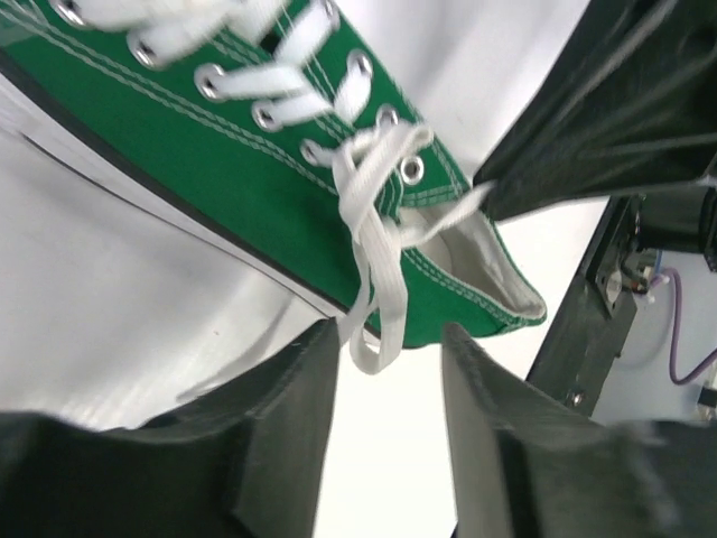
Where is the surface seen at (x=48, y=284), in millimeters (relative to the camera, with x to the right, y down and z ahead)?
(-93, 5, 155)

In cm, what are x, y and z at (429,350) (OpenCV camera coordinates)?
(4.1, 4.6, 27.3)

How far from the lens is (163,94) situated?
5.60 inches

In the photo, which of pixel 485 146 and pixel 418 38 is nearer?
pixel 418 38

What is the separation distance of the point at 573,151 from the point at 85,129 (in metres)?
0.143

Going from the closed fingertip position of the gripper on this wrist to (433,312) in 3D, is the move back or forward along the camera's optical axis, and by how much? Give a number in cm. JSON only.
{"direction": "forward", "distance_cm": 5.7}

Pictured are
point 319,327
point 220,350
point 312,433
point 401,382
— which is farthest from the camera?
point 401,382

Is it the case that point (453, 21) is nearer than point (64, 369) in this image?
No

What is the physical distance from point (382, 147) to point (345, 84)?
0.021 metres

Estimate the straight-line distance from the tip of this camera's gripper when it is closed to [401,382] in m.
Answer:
0.122

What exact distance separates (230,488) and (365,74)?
0.406 feet

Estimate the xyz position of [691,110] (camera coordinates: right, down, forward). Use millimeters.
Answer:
(108, -51, 147)

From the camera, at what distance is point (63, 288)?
0.158 meters

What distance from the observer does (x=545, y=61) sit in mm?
309

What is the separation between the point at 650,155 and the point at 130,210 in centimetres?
18.0

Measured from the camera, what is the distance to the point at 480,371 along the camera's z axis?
0.321 ft

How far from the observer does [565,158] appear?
0.154 metres

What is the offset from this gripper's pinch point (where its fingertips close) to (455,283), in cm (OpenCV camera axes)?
(3.0, -1.2, 5.0)

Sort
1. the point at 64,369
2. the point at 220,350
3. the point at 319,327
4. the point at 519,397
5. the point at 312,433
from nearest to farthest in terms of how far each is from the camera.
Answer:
1. the point at 519,397
2. the point at 312,433
3. the point at 319,327
4. the point at 64,369
5. the point at 220,350

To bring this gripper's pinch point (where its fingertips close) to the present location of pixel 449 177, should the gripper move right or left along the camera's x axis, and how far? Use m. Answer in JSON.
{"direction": "right", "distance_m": 0.022}

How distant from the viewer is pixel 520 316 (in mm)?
198

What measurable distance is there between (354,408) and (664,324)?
1.584 ft

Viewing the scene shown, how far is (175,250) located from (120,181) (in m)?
0.033

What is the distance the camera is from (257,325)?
7.92 inches

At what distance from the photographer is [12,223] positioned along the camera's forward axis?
0.485ft

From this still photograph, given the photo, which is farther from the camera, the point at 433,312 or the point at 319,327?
the point at 433,312

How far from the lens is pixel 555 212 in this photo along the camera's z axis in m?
0.343
